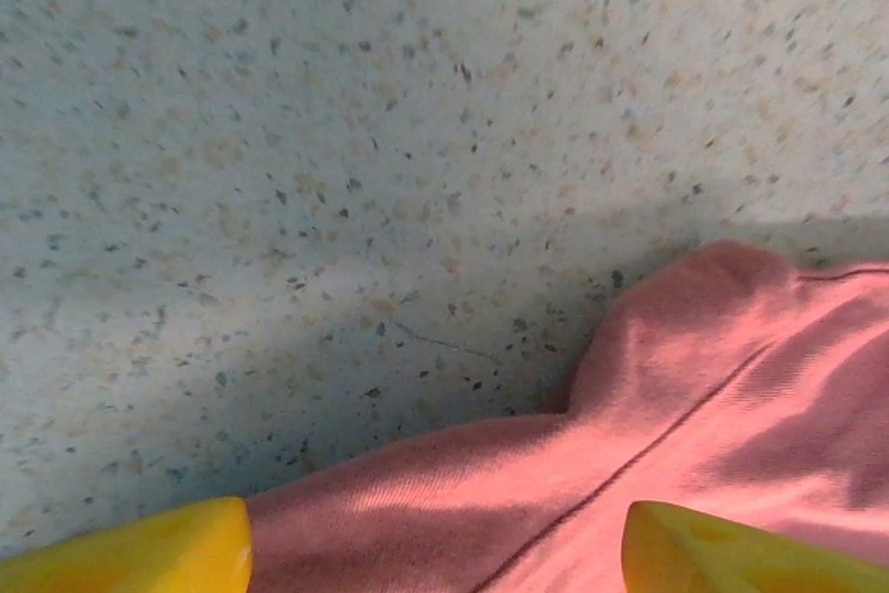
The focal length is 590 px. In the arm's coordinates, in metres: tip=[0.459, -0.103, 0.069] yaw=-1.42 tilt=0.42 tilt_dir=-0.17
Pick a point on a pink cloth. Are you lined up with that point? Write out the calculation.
Pink cloth: pixel (742, 393)
Going straight down, the gripper lands at: (419, 480)
Offset right in the picture ≈ 0.077 m
Offset up in the picture ≈ 0.013 m
Picture right, in the arm's axes = (cos(yaw), sin(yaw)) = (cos(-1.42), sin(-1.42)) = (0.150, -0.989)
Picture up, in the arm's axes = (-sin(yaw), cos(yaw)) = (0.989, 0.150)
Move = offset right * picture right + offset up * picture up = 0.077 * (0.150, -0.989) + 0.013 * (0.989, 0.150) = (0.024, -0.074) m
Target = tip + move = (0.459, -0.103) + (0.024, -0.074) = (0.483, -0.177) m
Length of the move = sqrt(0.024^2 + (-0.074)^2) = 0.078 m
Lined up (within 0.02 m)? 0.078 >= 0.02, so no
